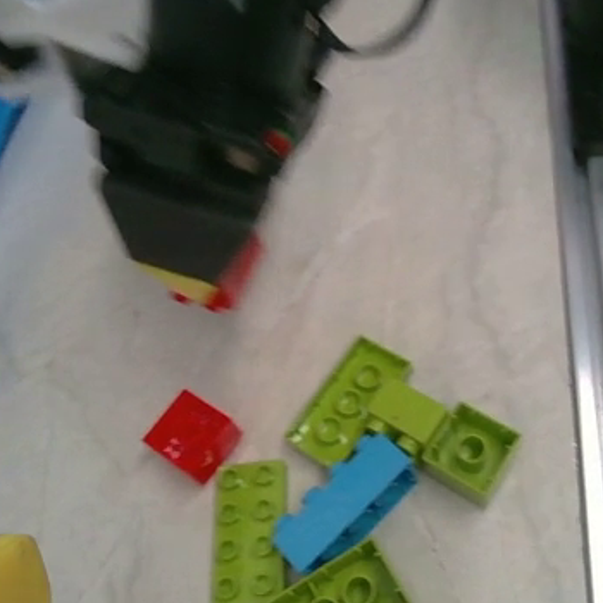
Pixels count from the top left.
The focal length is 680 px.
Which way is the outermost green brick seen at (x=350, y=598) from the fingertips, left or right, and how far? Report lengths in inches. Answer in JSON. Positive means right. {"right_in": -0.5}
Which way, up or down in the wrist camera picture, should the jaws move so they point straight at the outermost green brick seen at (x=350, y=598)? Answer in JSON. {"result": "down"}
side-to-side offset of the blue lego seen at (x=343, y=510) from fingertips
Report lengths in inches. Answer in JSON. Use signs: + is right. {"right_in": -0.6}
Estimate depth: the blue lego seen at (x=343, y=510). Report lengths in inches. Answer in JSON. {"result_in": 10.9}
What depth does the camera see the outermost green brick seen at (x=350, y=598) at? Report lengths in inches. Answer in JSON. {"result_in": 10.7}
